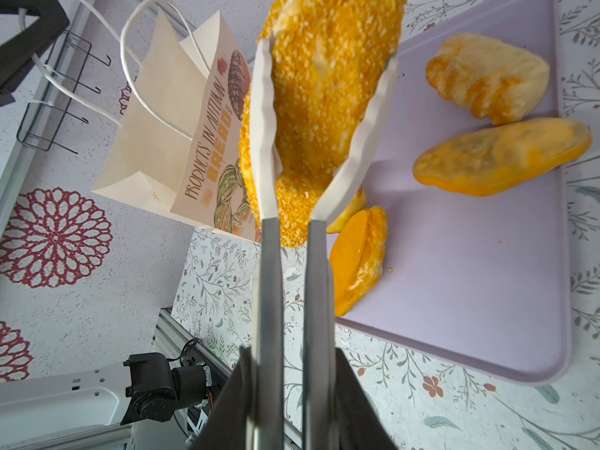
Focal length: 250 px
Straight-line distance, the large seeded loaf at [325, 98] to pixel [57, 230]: 71.3 cm.
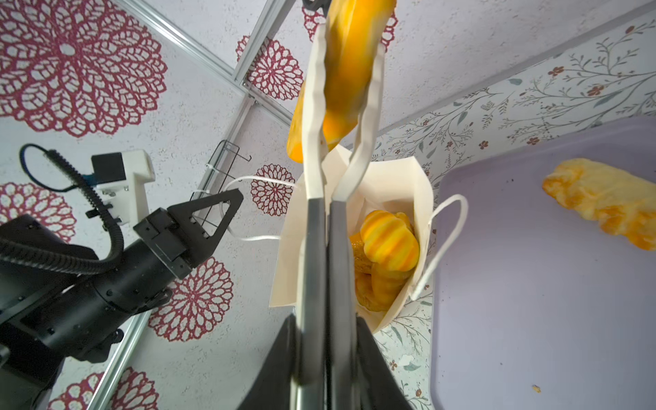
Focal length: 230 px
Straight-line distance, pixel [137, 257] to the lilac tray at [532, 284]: 46.6 cm.
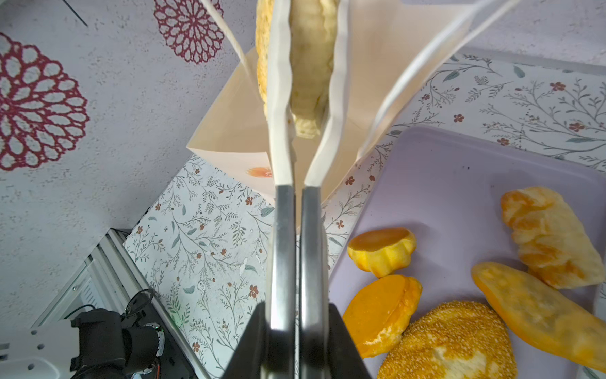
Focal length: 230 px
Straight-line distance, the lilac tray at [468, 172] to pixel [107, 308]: 71.9 cm.
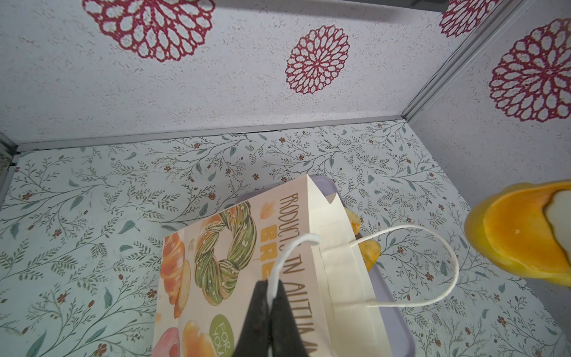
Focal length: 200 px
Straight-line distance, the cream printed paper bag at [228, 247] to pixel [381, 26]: 58.0 cm.
